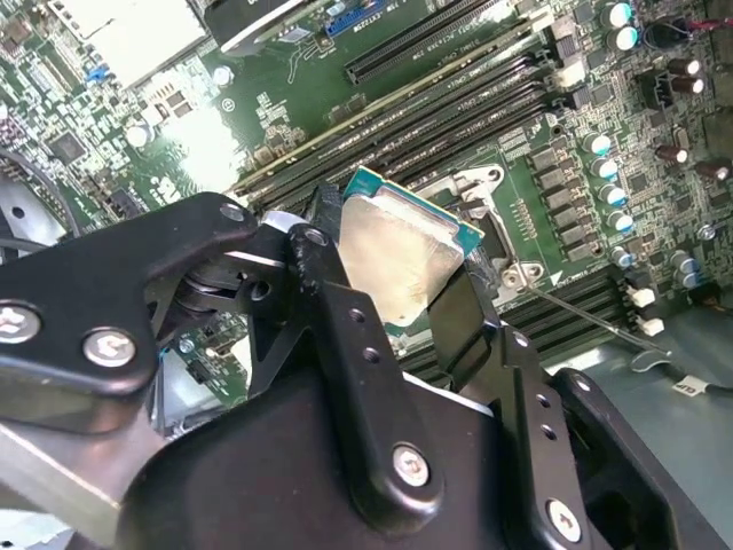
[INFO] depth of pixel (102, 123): 19.5 cm
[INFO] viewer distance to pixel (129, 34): 17.2 cm
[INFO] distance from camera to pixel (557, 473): 7.6 cm
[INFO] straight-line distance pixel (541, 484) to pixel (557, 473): 0.6 cm
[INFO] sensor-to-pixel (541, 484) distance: 7.1 cm
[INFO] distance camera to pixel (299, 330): 9.1 cm
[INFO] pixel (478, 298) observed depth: 13.3 cm
